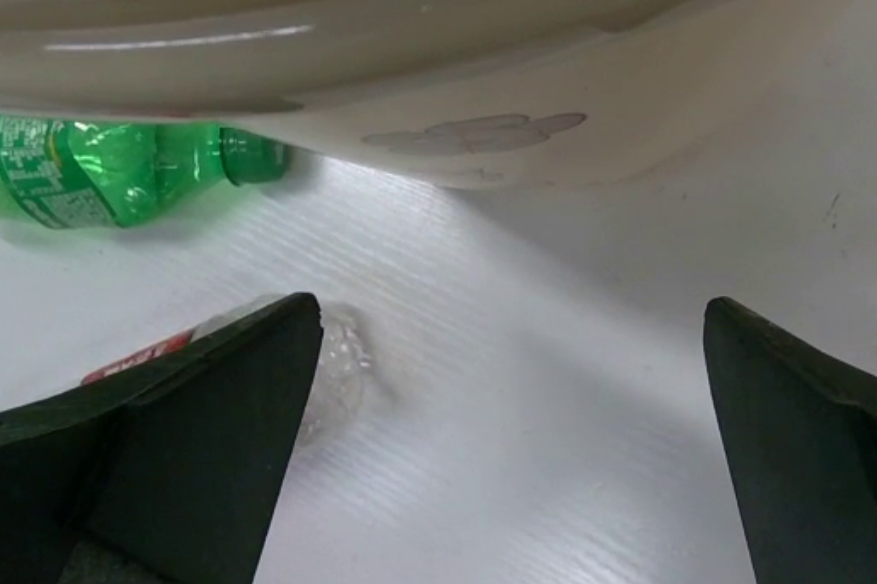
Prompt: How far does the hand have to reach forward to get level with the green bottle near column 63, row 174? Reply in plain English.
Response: The remaining forward travel before the fingers are even with the green bottle near column 63, row 174 is 9.1 cm.

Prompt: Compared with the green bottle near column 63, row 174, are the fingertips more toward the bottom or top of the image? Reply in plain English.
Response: The fingertips are closer to the bottom edge than the green bottle near column 63, row 174.

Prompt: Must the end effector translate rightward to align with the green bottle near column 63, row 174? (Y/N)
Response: N

